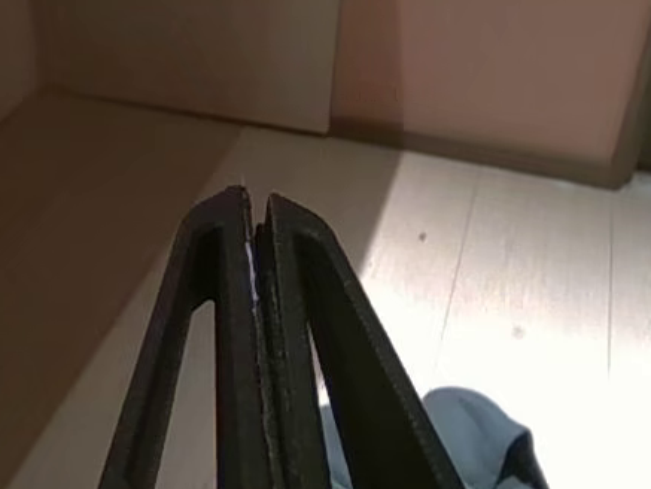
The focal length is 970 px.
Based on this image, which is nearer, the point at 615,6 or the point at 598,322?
the point at 598,322

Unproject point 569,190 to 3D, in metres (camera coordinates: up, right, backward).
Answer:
(0.083, 0.366, -1.560)

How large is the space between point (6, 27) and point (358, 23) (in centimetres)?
56.8

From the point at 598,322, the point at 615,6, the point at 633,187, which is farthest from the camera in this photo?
the point at 633,187

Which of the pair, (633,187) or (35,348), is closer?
(35,348)

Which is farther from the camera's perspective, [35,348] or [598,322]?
[598,322]

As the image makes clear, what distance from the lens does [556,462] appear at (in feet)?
3.554

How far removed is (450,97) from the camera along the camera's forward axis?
1.556 m

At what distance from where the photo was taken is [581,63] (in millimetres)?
1486

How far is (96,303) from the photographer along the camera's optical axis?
1223 millimetres

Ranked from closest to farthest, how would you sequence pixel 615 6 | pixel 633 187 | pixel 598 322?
pixel 598 322 → pixel 615 6 → pixel 633 187

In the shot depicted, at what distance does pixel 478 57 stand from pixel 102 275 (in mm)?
661

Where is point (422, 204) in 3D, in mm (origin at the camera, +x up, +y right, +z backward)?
(59, 138, -1483)

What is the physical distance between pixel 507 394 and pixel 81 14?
0.937 metres

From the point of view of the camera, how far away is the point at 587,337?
49.95 inches

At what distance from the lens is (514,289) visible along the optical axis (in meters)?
1.337

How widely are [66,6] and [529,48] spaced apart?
0.745 metres

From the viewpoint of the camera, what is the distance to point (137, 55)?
1613 mm

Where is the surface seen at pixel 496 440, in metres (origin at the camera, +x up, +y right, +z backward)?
(-0.209, 0.178, -1.065)

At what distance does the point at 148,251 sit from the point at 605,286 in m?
0.614

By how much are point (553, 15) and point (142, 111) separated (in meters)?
0.672

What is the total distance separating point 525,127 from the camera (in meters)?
1.558

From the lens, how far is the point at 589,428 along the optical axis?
1133 millimetres
